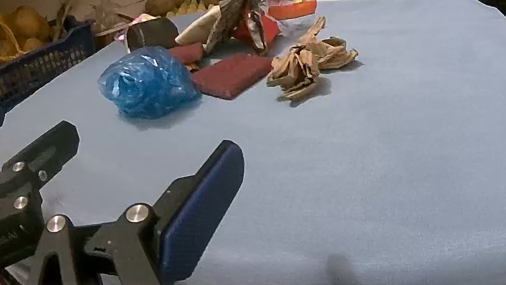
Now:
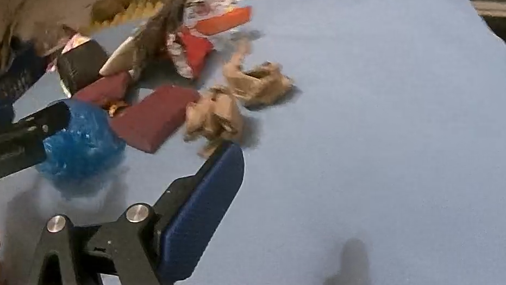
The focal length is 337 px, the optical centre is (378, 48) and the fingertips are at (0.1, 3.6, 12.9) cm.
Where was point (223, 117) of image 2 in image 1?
[306, 64]
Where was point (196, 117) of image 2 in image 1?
[280, 65]
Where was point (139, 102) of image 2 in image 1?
[213, 66]
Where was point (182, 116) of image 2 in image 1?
[263, 70]
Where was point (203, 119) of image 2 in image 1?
[287, 66]
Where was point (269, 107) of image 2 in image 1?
[336, 71]
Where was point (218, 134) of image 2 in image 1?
[297, 82]
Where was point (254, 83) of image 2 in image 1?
[328, 49]
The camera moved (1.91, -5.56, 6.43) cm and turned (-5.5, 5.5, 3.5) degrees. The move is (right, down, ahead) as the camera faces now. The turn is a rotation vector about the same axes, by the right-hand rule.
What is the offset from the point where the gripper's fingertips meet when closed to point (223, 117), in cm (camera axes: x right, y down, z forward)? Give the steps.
Same point in image 1: (306, 64)
Lens distortion: noticeable, but triangulation still works here
Without the rotation = (306, 64) rotated by (5.5, -5.5, -3.5) degrees = (272, 37)
Disparity in y = 37 − 117 = -80 px
Pixels from centre = 37 − 48 = -11 px
Depth = (focal length × move down − pixels from centre × move ahead) / disparity = (337 × (-5.56) − (-11) × 6.43) / (-80) = (-1873.72 − (-70.73)) / (-80) = -1802.99 / (-80) = 22.5 cm
Right of the camera ≈ -11.3 cm
Down from the camera ≈ 5.0 cm
From the fingertips = (right, down, depth) − fingertips = (-11.3, 5.0, 22.5) − (0.1, 3.6, 12.9) = (-11.4, 1.4, 9.6) cm
Would the fingertips close on that exact spot? no
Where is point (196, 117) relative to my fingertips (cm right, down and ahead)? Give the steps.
Same point in image 1: (280, 65)
Lens distortion: too large to triangulate
Estimated depth ≈ 21.4 cm
Right of the camera ≈ -13.1 cm
Down from the camera ≈ 4.9 cm
From the fingertips = (right, down, depth) − fingertips = (-13.1, 4.9, 21.4) − (0.1, 3.6, 12.9) = (-13.2, 1.3, 8.5) cm
Would the fingertips close on that exact spot? no
